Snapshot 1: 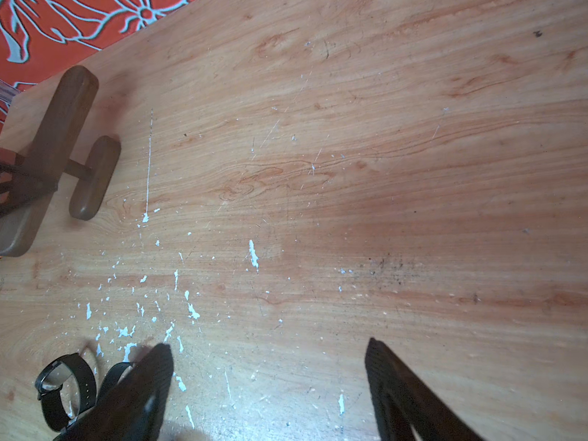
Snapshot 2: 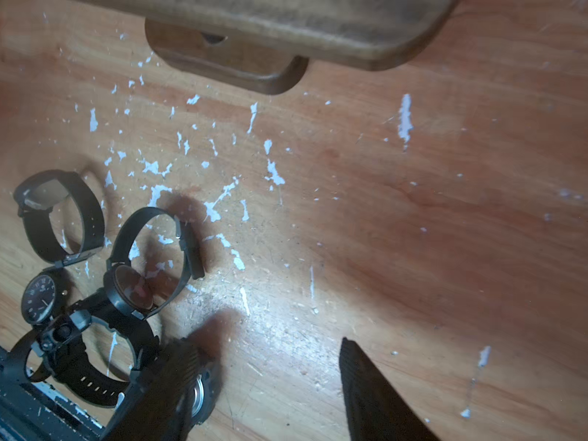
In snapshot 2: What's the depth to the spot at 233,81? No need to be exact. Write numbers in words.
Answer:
Seventeen centimetres.
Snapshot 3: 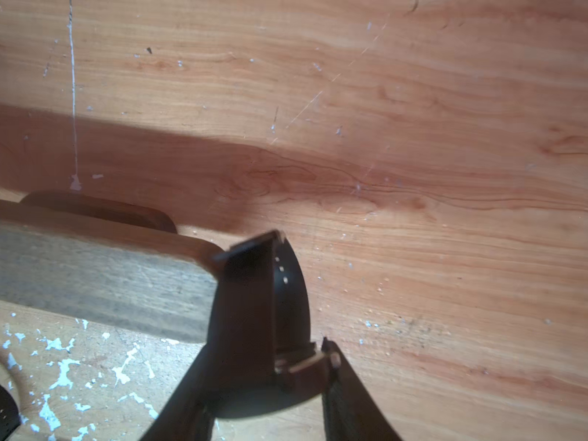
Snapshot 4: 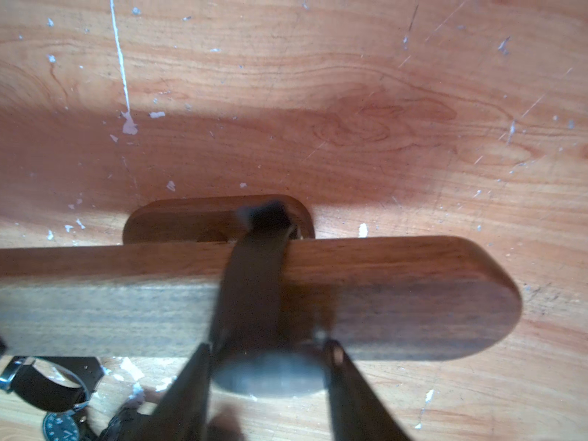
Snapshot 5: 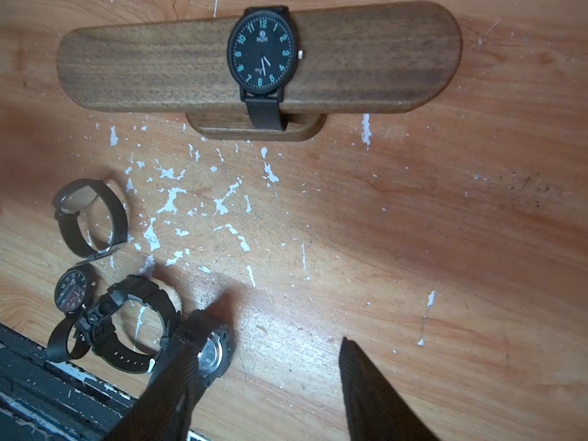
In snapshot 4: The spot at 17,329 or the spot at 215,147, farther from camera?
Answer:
The spot at 215,147.
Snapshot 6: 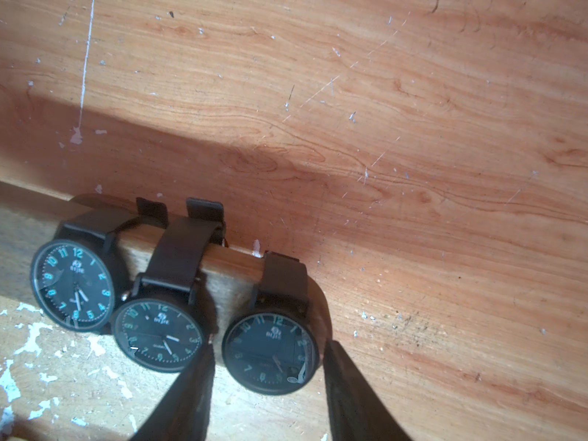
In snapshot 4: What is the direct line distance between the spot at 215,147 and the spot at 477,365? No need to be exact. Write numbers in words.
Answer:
Twenty-five centimetres.
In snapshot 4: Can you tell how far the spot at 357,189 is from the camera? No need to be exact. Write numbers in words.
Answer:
Sixteen centimetres.
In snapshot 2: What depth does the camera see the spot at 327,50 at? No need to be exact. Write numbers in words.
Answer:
Nine centimetres.
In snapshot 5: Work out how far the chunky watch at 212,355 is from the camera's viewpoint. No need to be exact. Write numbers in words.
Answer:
Twenty centimetres.
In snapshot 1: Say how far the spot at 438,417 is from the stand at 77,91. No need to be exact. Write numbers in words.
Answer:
Forty-three centimetres.
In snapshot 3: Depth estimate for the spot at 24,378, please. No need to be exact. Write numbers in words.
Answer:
Twenty centimetres.
